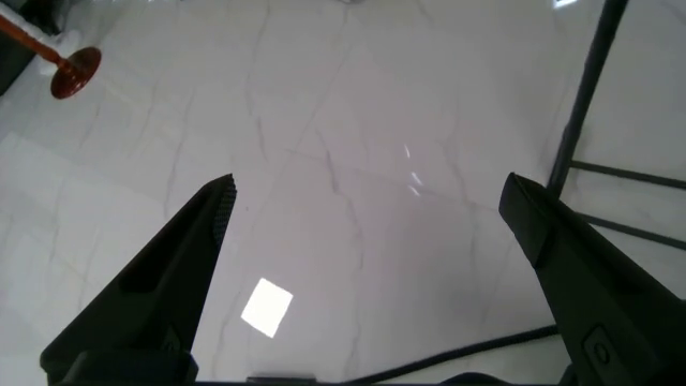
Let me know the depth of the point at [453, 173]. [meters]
1.044 m, roughly.
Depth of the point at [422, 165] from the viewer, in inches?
That's 42.8 in.
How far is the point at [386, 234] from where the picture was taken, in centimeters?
Roughly 104.5 cm from the viewpoint.
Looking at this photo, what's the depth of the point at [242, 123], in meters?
Depth: 1.416 m.
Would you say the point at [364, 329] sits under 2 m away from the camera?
yes
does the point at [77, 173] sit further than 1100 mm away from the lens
yes
